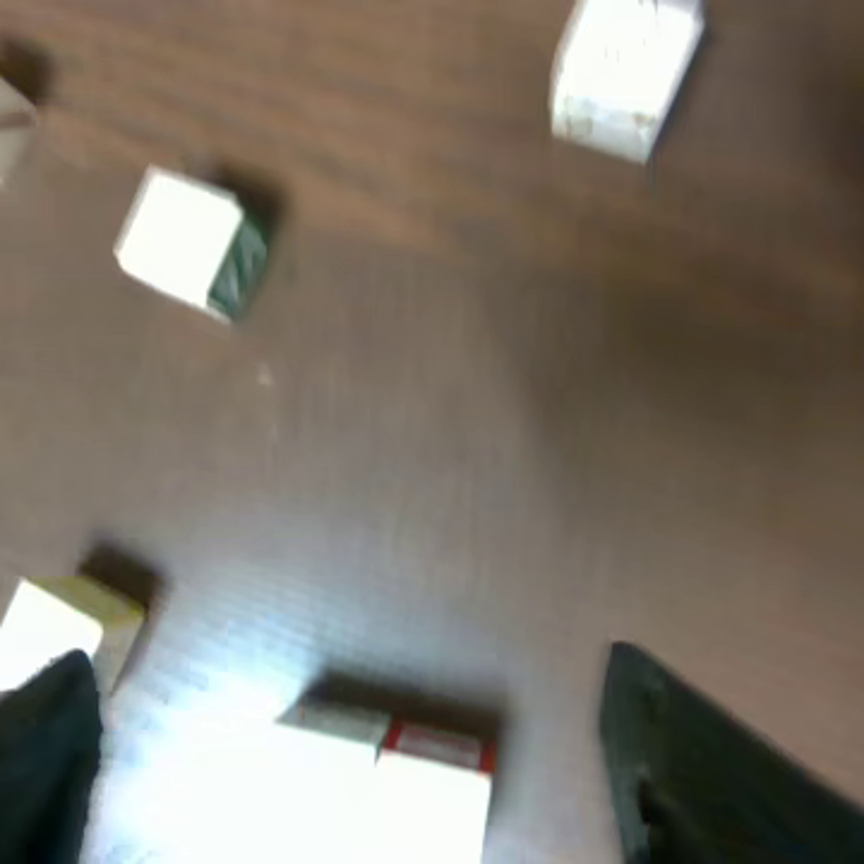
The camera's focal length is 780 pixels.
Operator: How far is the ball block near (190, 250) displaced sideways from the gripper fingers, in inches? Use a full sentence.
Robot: To be in line with the ball block near (190, 250), the fingertips should slide 1.7 in left.
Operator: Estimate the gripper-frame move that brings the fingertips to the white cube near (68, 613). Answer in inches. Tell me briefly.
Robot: You'd move 3.1 in left, 2.8 in down and 4.4 in forward.
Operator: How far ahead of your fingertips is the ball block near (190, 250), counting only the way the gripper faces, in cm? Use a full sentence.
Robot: The remaining forward travel before the fingers are even with the ball block near (190, 250) is 15.5 cm.
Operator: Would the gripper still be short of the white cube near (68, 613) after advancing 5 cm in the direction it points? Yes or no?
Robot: Yes.
